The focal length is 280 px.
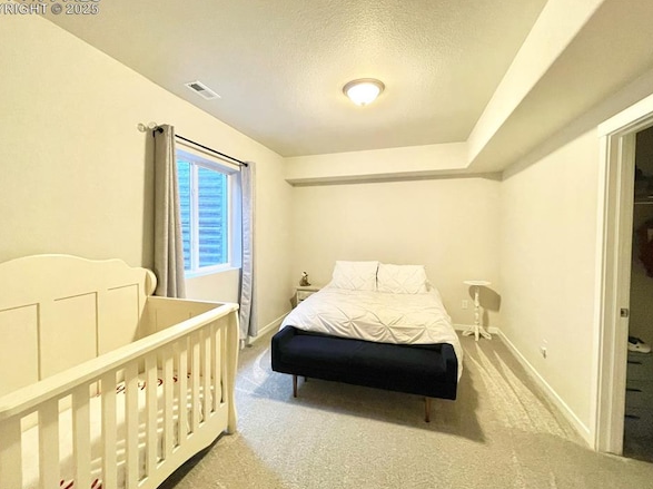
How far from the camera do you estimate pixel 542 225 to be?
8.26ft

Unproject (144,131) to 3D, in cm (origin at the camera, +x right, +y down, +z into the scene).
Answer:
(-134, -82, 199)

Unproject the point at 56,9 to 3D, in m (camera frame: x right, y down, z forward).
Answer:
(-1.39, -1.20, 1.38)

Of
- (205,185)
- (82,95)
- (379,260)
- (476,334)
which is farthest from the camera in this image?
(379,260)

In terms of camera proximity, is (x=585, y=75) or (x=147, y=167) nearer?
(x=585, y=75)

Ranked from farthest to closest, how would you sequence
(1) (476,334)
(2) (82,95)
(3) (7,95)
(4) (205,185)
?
(1) (476,334)
(4) (205,185)
(2) (82,95)
(3) (7,95)

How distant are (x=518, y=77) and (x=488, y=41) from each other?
31 cm

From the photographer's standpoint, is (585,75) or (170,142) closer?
(585,75)

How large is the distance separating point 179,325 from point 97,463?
595 mm

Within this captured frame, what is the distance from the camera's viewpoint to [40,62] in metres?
1.41

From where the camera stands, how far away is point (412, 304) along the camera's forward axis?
2806 millimetres

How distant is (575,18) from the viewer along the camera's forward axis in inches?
45.9

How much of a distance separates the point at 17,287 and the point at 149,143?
122 cm

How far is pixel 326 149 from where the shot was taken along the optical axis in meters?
3.76

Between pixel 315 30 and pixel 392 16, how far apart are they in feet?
1.35

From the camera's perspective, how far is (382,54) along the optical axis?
1.75 metres

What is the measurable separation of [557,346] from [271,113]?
3.05 m

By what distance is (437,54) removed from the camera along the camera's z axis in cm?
176

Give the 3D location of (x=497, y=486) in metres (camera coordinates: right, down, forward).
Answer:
(0.88, 1.24, 1.48)

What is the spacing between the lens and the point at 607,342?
5.53 ft

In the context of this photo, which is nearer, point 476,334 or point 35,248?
point 35,248

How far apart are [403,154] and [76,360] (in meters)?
3.70

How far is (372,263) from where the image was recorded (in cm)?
379
